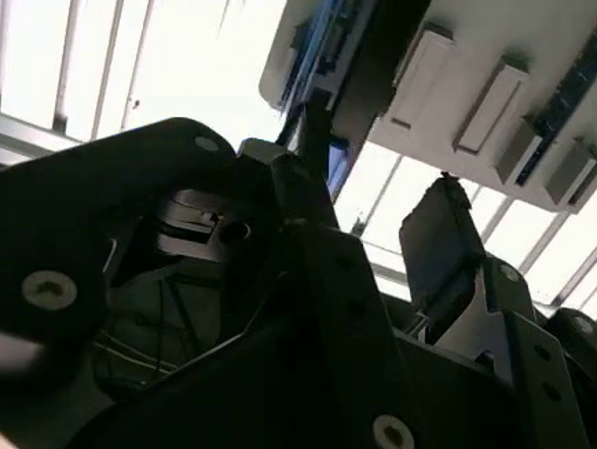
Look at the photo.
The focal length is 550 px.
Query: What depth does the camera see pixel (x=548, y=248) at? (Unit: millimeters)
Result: About 364 millimeters.
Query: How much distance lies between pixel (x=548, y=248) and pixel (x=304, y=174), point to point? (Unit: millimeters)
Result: Around 302 millimeters, point to point.
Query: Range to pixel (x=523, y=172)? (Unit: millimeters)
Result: It's about 300 millimeters away.
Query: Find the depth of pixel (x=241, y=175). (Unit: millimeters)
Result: 113 millimeters.
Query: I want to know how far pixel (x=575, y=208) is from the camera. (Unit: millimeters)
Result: The depth is 310 millimeters.
